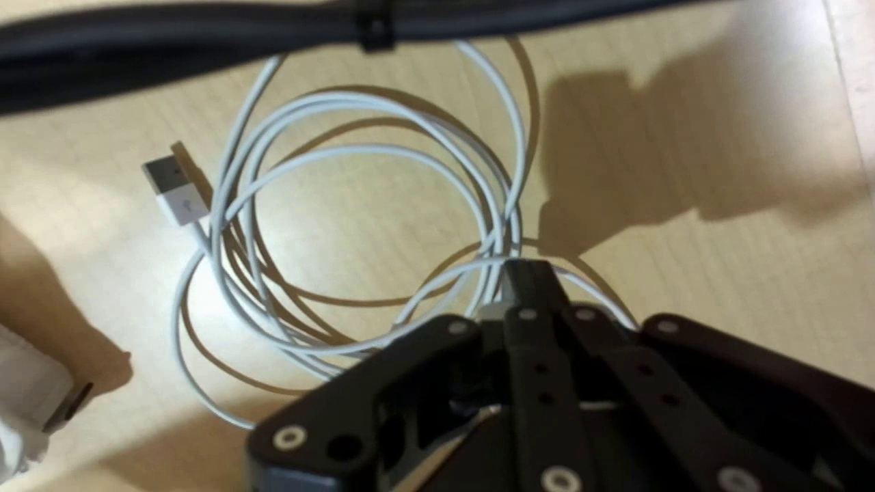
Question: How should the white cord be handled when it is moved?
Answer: Lift it gently and keep the loops together so that it doesn't tangle or kink.

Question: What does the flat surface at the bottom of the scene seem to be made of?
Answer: Light wood or wood laminate

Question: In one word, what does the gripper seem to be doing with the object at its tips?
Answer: Grasping

